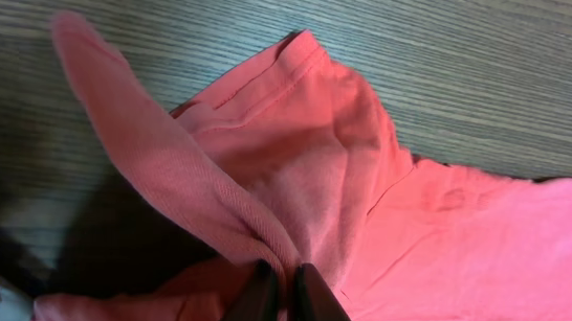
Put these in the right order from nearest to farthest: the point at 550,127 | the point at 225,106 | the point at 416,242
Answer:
the point at 225,106, the point at 416,242, the point at 550,127

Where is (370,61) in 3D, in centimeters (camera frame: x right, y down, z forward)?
(5.5, -6.5, 22.2)

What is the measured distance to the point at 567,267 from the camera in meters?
0.308

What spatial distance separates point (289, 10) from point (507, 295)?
295 millimetres

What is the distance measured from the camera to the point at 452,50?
0.237m

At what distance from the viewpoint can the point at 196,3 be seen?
7.39 inches

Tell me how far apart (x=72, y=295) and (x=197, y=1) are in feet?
0.590

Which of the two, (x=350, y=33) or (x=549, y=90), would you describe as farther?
(x=549, y=90)

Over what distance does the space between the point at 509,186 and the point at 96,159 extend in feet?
0.971

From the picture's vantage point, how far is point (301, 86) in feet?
0.671

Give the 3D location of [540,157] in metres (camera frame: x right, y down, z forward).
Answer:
(0.211, -0.003, 0.279)

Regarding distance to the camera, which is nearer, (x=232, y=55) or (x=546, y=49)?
(x=232, y=55)

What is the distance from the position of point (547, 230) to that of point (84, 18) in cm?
37.8

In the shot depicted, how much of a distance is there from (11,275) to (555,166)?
1.313 feet

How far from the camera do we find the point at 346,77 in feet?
0.702

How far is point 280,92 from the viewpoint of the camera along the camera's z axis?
20.2cm

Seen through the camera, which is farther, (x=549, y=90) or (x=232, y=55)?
(x=549, y=90)

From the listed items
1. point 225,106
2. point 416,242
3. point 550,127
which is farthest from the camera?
point 550,127

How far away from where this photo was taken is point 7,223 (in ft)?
0.605

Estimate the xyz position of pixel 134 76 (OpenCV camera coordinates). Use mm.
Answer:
(-81, -45, 182)

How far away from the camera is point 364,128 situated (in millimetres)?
214

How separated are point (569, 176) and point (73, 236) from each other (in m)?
0.383

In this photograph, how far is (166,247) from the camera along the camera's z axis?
21.0cm
